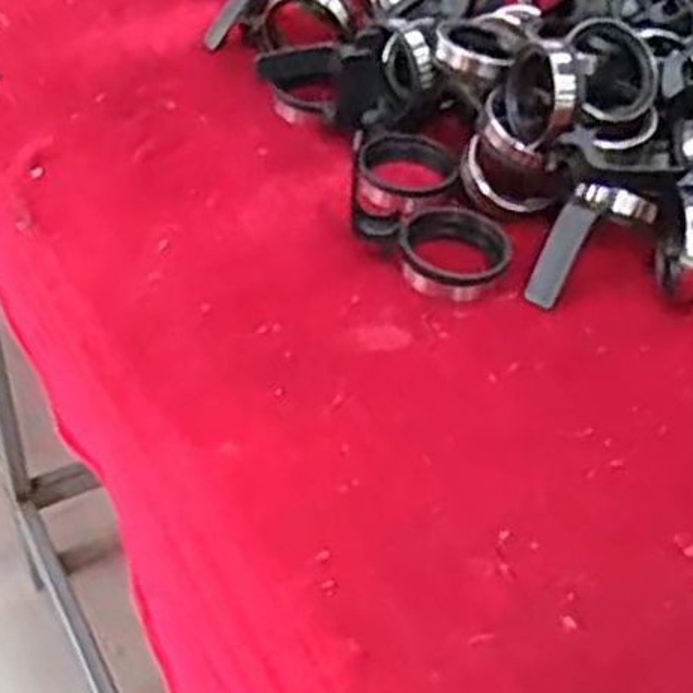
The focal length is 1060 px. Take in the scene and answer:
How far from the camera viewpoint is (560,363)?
0.629m

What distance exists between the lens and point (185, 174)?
726 millimetres

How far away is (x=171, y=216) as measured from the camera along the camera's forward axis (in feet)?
2.254

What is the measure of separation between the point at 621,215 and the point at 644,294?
5.5cm

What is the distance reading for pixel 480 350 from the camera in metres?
0.629

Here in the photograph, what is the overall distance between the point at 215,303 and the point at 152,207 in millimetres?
97

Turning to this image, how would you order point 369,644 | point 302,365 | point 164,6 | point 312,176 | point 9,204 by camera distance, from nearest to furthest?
point 369,644 → point 302,365 → point 9,204 → point 312,176 → point 164,6

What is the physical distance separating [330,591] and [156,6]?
565mm

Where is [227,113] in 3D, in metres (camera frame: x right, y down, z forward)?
(-0.089, -0.174, 0.790)

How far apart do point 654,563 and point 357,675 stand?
0.165 meters

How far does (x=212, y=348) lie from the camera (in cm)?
61.1

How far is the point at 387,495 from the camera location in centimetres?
54.7

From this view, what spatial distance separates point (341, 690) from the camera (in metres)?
0.468

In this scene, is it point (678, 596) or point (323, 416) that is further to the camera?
point (323, 416)

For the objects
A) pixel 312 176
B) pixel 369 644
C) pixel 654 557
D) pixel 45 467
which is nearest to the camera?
pixel 369 644

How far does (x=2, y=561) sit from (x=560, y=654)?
89.2 cm

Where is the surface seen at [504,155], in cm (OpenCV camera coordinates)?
(10.7, -12.9, 71.1)

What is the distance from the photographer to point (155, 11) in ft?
2.864

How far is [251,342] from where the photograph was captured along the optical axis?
61.5cm

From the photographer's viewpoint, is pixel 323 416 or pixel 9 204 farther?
pixel 9 204

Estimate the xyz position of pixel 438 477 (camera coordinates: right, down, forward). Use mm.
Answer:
(48, 69, 559)

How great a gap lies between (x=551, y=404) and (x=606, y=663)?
0.161 metres

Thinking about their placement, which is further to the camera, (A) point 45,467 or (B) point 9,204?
(A) point 45,467
